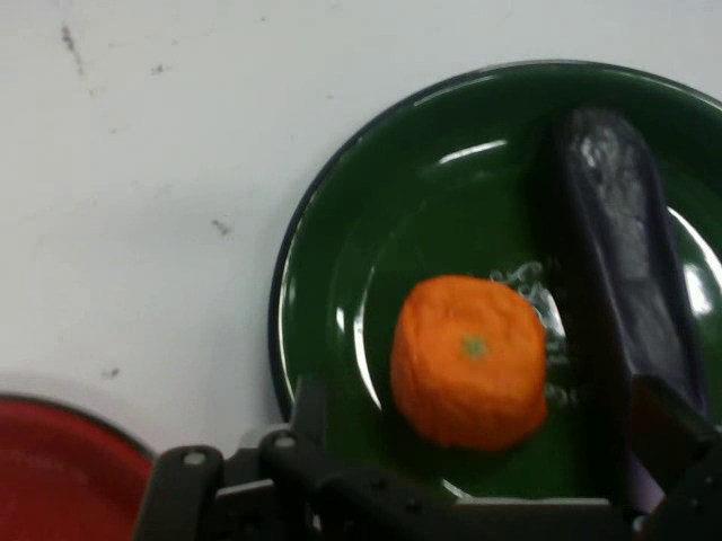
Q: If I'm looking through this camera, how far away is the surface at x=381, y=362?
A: ~28.8 cm
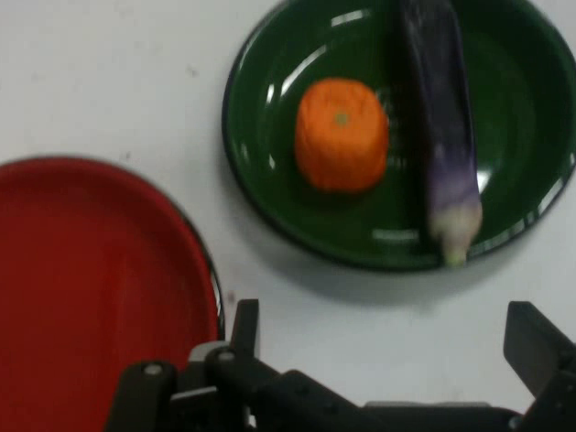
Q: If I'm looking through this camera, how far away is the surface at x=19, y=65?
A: ~43.0 cm
